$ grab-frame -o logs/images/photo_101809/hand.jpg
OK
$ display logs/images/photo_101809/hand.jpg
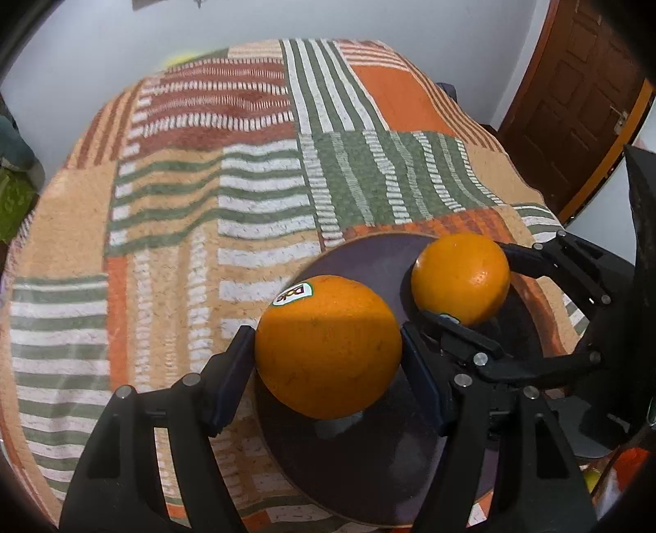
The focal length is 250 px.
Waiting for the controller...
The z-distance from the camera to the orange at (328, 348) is 8.6 centimeters.
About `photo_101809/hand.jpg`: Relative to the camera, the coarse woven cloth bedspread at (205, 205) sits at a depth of 18.1 centimeters.
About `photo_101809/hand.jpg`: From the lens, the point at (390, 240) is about 17.4 centimeters away.
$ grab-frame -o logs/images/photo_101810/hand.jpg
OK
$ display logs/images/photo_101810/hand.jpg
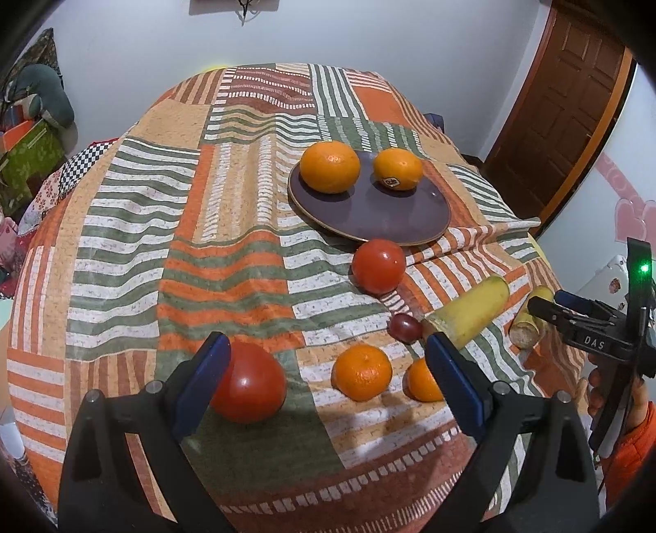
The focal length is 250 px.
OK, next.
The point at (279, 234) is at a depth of 23.7 centimeters.
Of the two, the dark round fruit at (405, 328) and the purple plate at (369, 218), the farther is the purple plate.
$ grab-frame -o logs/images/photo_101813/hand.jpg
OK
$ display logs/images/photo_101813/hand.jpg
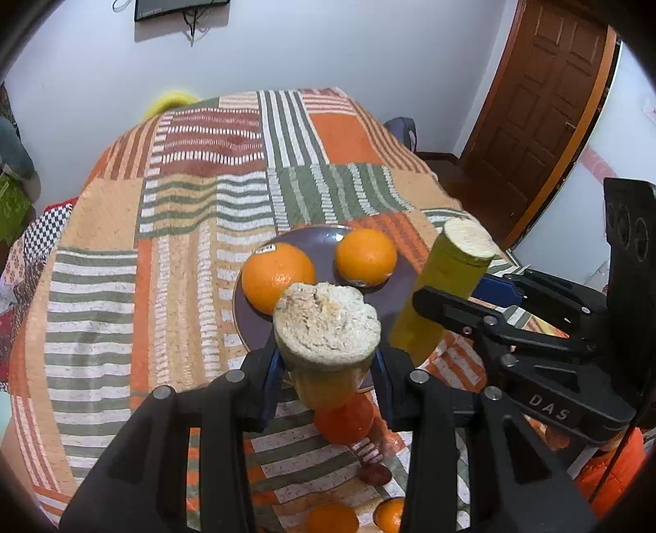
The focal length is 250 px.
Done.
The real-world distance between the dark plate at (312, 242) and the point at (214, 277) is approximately 11.6 centimeters.
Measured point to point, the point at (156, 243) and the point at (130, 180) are 12.9 centimeters apart.
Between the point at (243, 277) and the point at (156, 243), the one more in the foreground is the point at (243, 277).
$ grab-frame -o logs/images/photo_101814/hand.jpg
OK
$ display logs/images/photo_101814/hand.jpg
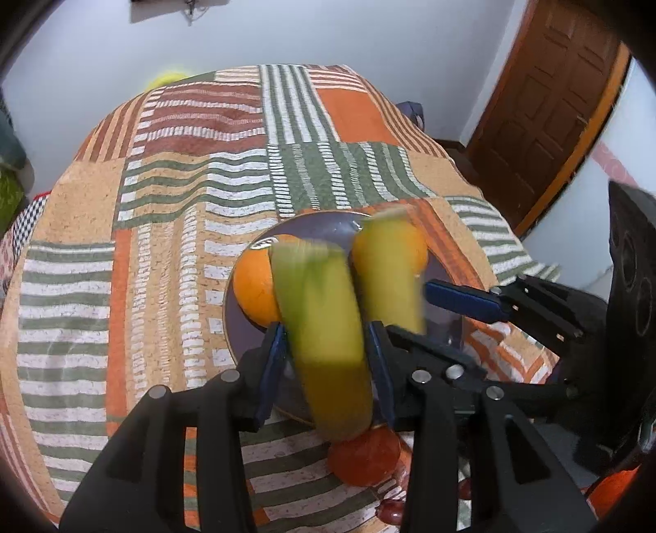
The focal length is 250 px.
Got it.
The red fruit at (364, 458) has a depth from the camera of 11.2 centimeters.
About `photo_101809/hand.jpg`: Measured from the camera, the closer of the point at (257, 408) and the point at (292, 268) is the point at (257, 408).
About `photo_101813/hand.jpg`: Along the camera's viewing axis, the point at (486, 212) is 160.4 centimeters out.
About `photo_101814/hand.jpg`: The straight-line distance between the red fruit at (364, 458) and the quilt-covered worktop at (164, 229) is 26.6 centimeters.
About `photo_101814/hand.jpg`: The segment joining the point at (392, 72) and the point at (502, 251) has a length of 137.7 centimeters.
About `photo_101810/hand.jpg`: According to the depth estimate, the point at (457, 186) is 35.7 centimeters from the camera.
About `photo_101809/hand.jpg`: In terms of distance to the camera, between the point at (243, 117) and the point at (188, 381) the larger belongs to the point at (243, 117).
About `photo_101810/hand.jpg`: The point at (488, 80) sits 123.1 centimeters from the camera.
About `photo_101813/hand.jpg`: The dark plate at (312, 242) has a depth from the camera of 28.7 centimeters.
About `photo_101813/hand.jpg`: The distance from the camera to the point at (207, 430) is 5.1 centimeters.
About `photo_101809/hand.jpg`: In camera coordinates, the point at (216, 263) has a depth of 15.5 centimeters.
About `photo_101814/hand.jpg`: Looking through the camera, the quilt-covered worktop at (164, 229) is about 22.0 centimeters away.
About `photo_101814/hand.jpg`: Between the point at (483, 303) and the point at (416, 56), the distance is 160.9 centimeters.
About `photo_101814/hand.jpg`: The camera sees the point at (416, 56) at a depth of 104.1 centimeters.
